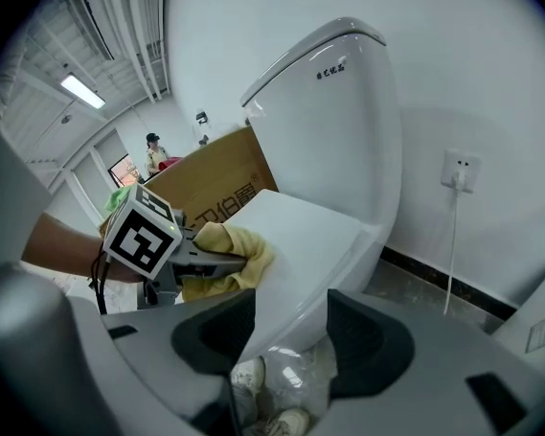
Checking: how far is the cloth seen at column 256, row 254 from my camera right now? Around 24.3 cm.
Straight-line distance, the cloth seen at column 256, row 254 to point column 399, row 242? Around 53.0 cm.
what is distance of point column 399, row 242 to the camera Around 41.9 cm.
depth from camera for point column 275, row 132 Around 32.5 cm.
Determine whether point column 172, row 271 is positioned at a distance of less than 30 cm from the camera. Return a boolean. True
As seen in the photo, which lies farther from the camera: point column 209, row 141 or point column 190, row 285? Point column 209, row 141.
